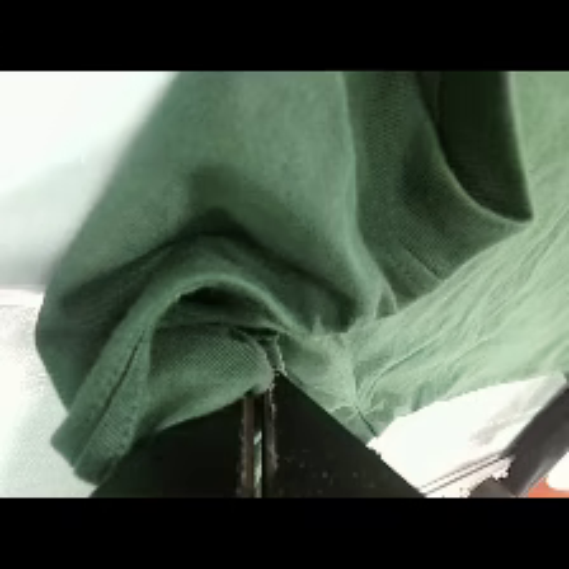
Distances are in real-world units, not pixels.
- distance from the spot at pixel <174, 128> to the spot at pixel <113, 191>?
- 1.9 cm
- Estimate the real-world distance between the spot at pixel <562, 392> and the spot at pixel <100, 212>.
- 71.9 cm
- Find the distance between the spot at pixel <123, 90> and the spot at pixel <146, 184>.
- 2.1 cm
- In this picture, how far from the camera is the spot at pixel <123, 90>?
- 12.3 cm
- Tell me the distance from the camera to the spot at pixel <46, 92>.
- 11.4 cm
